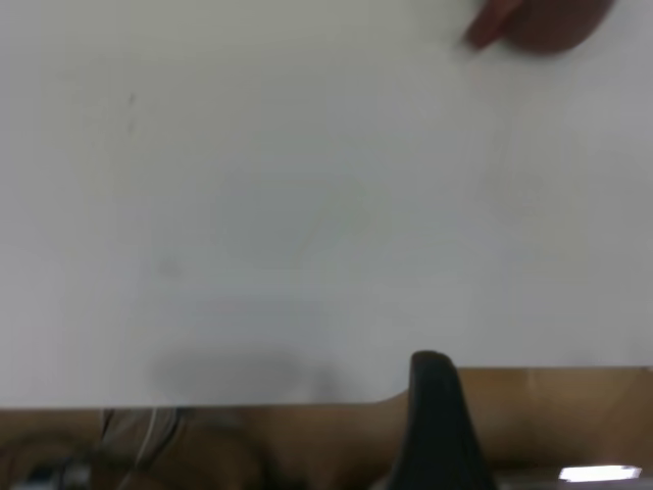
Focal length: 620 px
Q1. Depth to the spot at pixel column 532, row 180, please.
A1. 48.3cm

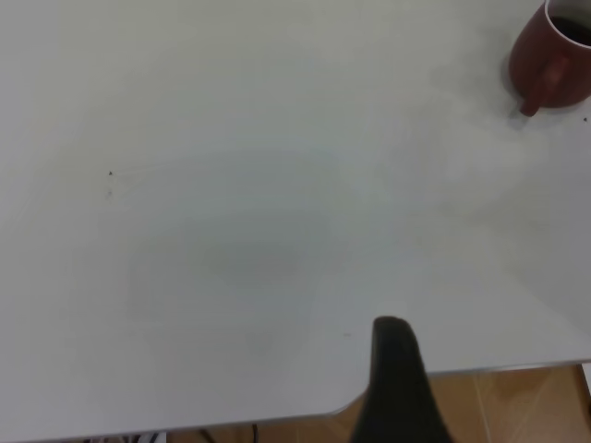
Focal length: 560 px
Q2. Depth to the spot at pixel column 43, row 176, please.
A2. 53.6cm

